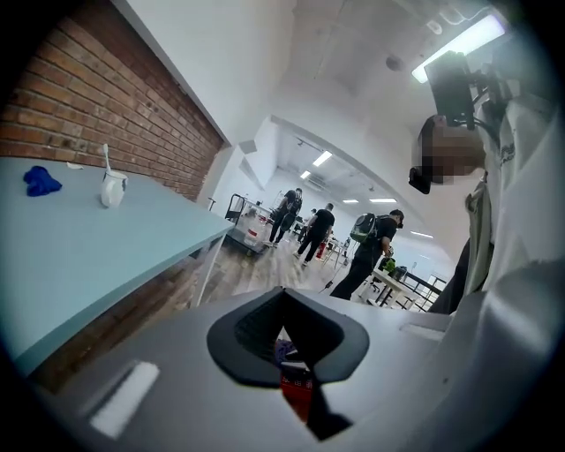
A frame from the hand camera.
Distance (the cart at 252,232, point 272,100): 7 ft
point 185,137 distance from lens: 3 ft
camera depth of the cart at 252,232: 7 ft
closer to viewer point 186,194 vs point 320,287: point 186,194
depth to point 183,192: 4 ft
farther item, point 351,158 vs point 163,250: point 351,158
